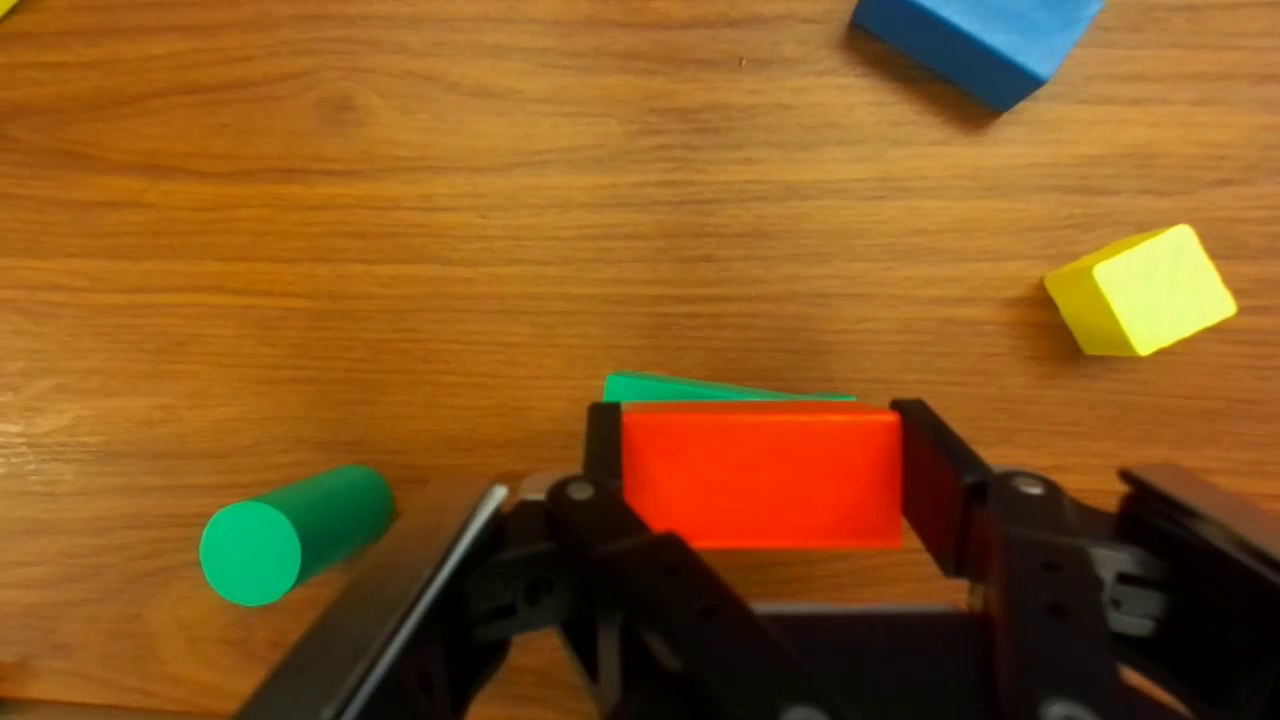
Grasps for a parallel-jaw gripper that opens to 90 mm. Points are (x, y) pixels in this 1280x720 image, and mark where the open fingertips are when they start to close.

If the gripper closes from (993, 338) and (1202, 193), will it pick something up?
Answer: Yes

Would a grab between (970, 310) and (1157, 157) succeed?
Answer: No

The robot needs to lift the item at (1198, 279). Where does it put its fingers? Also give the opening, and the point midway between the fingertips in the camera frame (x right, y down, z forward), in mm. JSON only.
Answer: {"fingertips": [[1026, 374], [1215, 222]], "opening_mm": 74, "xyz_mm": [153, -20, 234]}

